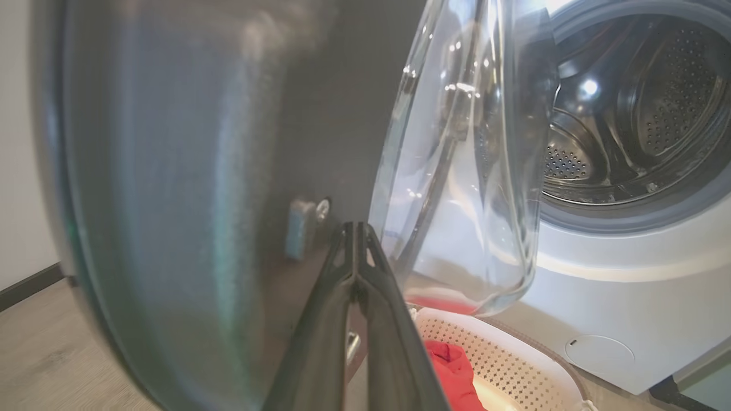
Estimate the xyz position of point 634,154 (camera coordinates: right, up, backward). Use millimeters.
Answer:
(375, 61, -374)

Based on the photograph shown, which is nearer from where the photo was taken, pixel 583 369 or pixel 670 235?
pixel 670 235

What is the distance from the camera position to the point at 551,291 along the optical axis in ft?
1.672

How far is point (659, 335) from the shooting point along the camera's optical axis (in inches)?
17.12

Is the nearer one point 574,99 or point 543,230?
point 574,99

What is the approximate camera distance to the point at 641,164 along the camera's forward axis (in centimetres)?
37.3

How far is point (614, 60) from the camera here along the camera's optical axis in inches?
13.56

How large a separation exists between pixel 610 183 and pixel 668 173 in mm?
66

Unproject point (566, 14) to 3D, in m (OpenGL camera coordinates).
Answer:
(0.253, 0.231, -0.337)

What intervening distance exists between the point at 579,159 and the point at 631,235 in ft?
0.463

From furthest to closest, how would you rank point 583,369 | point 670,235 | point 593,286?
point 583,369
point 593,286
point 670,235

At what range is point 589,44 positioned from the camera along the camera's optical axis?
1.133 ft

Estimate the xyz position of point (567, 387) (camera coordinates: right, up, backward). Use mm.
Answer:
(319, -297, -423)

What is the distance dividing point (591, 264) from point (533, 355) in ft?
0.598

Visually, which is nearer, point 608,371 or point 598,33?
point 598,33

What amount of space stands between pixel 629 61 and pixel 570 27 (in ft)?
0.282

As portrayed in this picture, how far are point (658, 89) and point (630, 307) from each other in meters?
0.344

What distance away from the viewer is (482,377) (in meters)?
0.533

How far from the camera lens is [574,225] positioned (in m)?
0.452

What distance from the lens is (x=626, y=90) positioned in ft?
1.148

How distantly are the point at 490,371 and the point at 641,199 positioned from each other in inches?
15.24

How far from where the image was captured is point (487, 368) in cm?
52.4

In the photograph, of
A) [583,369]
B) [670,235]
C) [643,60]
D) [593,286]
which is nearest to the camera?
[643,60]
